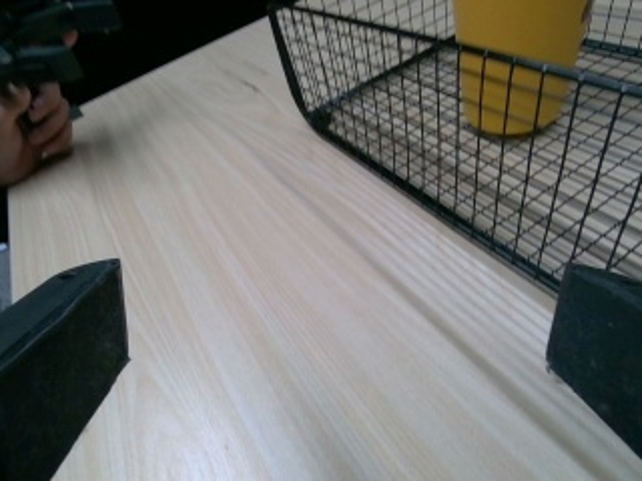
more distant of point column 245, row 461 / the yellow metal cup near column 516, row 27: The yellow metal cup near column 516, row 27
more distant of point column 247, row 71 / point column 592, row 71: Point column 247, row 71
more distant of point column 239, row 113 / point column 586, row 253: Point column 239, row 113
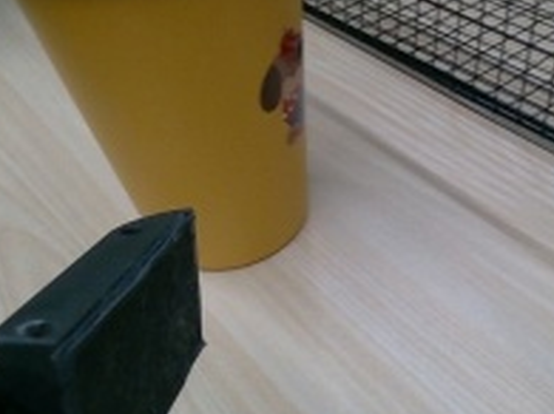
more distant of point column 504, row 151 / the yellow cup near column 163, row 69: Point column 504, row 151
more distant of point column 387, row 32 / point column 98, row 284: Point column 387, row 32
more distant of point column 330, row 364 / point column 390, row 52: Point column 390, row 52
